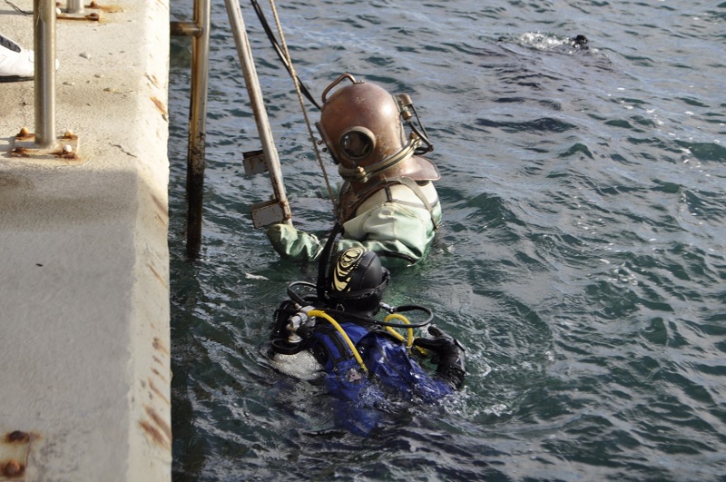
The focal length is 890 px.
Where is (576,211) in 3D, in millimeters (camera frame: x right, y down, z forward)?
(1693, -237, 7090)

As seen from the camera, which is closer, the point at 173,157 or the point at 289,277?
the point at 289,277

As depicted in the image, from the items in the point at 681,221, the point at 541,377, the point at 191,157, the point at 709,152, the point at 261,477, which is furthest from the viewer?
the point at 709,152

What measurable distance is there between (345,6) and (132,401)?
9.85 m

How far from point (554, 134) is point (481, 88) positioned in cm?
144

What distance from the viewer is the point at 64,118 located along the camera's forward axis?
4.67m

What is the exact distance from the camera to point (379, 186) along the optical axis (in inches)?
224

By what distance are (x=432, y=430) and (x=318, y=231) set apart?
2552 millimetres

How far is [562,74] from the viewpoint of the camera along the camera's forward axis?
33.7 ft

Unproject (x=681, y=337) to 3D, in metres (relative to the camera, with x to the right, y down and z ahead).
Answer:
(1.91, 0.58, 5.38)

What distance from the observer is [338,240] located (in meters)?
5.50

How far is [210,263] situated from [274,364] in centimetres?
174

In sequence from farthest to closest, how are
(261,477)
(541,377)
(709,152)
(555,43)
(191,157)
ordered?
(555,43)
(709,152)
(191,157)
(541,377)
(261,477)

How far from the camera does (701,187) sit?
7539 mm

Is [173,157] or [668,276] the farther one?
[173,157]

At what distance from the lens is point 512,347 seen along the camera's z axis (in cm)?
519

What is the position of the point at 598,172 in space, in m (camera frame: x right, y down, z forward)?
(2.05, -0.60, 7.79)

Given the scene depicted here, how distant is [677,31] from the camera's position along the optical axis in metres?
11.6

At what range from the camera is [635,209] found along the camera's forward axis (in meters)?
7.15

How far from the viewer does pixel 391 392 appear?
4.23 meters

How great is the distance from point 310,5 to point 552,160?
516 centimetres

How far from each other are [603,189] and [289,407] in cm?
407

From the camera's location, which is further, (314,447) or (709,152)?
(709,152)
